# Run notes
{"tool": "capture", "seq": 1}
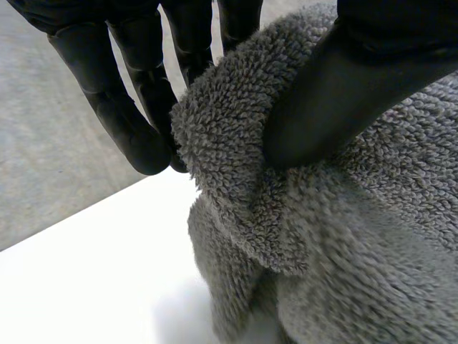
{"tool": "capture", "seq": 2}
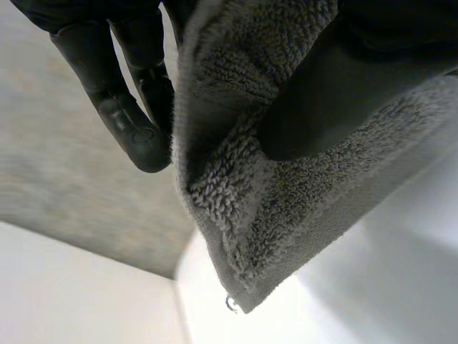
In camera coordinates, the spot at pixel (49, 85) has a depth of 534 mm.
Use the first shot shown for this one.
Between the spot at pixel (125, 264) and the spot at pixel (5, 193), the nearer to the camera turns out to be the spot at pixel (125, 264).
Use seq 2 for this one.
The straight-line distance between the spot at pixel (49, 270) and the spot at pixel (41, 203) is 149 mm.
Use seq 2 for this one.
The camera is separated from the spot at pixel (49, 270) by 495 mm.
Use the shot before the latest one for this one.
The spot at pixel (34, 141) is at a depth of 506 mm.
